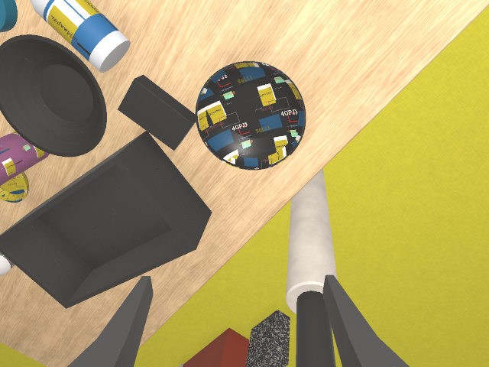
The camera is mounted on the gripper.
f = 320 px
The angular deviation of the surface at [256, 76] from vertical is 60°.
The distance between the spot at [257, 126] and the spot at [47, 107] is 299 millimeters.
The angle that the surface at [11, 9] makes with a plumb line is 0°.
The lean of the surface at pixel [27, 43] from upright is 40°.
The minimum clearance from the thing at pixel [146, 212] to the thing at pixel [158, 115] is 16 millimeters.
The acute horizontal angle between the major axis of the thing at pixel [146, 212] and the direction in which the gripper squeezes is 35°.
